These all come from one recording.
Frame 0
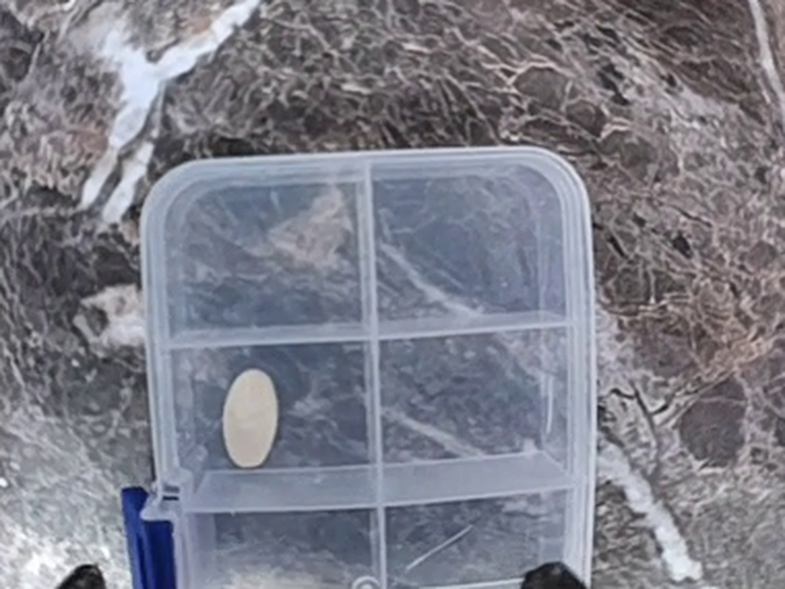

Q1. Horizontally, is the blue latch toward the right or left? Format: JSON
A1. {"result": "left"}

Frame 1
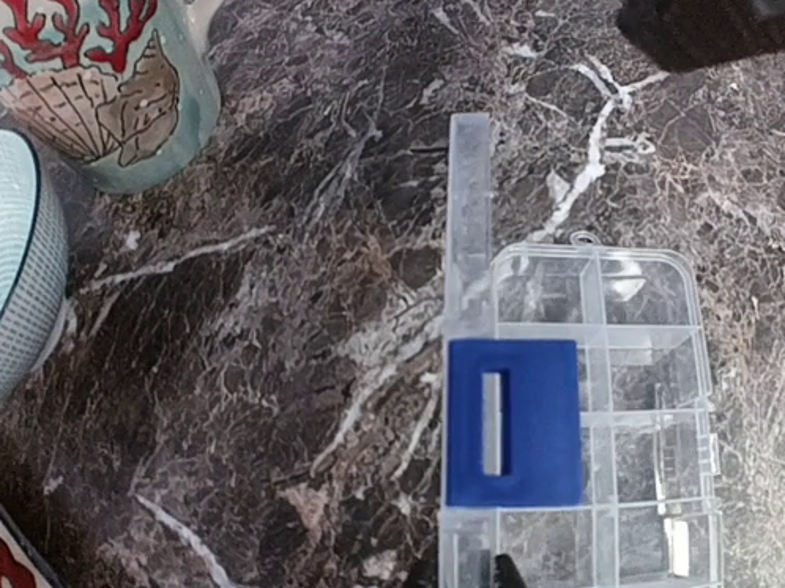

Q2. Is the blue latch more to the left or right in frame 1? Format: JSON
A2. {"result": "right"}

